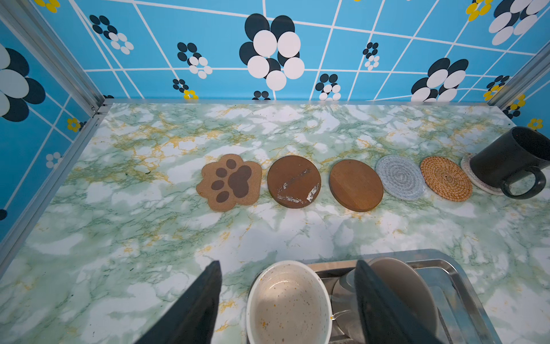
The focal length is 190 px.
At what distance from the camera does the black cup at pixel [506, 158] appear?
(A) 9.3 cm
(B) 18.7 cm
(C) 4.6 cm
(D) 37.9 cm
(D)
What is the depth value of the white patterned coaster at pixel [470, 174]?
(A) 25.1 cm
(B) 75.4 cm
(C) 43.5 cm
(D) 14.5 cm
(C)
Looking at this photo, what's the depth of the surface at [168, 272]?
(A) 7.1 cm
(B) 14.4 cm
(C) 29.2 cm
(C)
